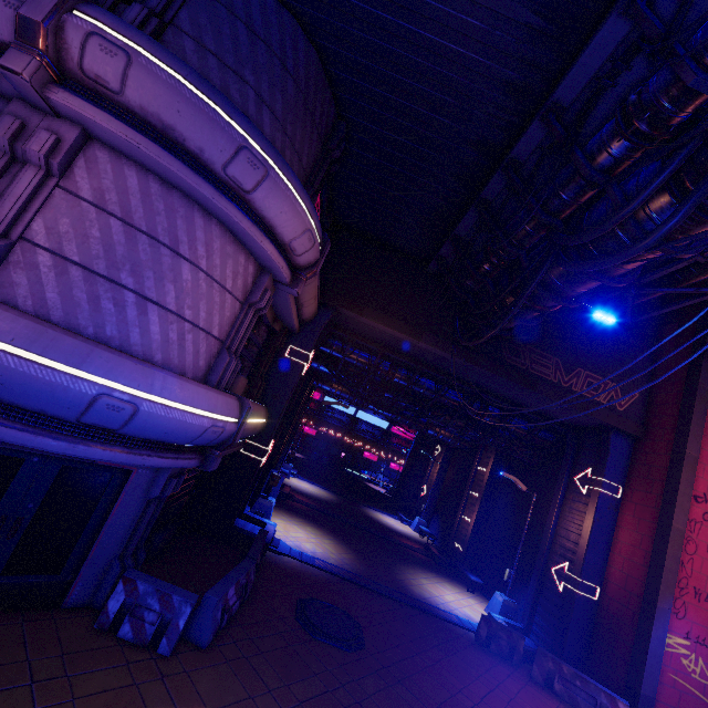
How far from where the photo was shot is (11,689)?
4.84m

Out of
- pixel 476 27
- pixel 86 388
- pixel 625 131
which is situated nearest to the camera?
pixel 86 388

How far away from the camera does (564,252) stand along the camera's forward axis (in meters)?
8.64

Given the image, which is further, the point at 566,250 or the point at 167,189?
the point at 566,250

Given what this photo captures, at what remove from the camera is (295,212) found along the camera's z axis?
736cm

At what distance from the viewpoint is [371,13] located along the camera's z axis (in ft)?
23.4

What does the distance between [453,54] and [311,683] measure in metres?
13.2

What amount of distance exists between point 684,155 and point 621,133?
1.21 meters

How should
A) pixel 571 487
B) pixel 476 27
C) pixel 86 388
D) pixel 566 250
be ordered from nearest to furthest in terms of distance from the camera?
pixel 86 388
pixel 476 27
pixel 566 250
pixel 571 487

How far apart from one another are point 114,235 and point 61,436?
3302 millimetres

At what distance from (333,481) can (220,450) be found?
100 ft

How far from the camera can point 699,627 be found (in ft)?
37.0

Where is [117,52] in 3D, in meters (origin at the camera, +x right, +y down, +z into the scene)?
(-3.47, -4.43, 5.21)

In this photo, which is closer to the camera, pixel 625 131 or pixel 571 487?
pixel 625 131

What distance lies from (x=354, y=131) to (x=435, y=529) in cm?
2801

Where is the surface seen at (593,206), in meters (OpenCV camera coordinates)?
(5.40, -3.33, 7.98)

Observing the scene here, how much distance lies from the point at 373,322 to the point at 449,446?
18043 millimetres

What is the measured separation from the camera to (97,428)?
5527 mm

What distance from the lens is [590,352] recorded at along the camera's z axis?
14.9 meters

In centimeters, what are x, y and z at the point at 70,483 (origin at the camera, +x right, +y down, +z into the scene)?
(-517, 237, 645)

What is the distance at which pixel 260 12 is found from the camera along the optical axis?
7.13 meters

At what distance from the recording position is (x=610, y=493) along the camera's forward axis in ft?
45.7

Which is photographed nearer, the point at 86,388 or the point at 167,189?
the point at 86,388
